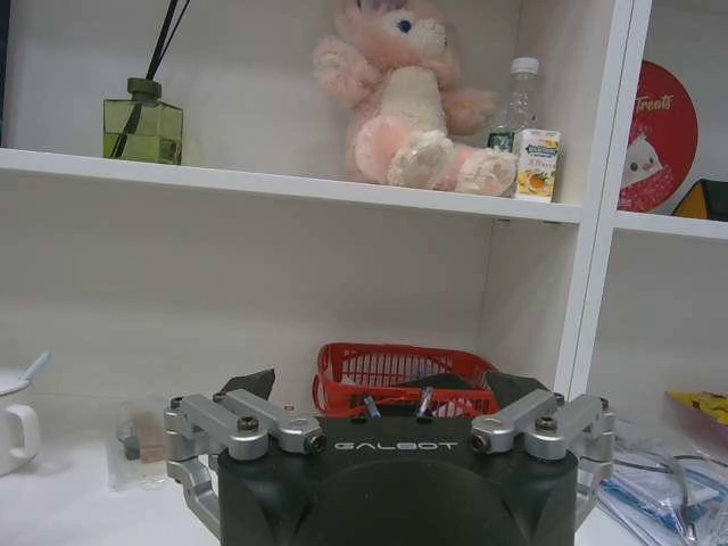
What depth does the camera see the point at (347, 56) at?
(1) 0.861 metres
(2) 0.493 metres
2
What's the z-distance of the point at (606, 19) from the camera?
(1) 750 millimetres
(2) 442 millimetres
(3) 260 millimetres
2
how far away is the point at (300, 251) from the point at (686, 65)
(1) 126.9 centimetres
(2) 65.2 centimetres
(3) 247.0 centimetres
2
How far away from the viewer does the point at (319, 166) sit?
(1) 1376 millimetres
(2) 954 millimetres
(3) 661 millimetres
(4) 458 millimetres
3
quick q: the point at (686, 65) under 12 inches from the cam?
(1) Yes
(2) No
2
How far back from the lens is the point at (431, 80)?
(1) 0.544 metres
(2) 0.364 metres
1
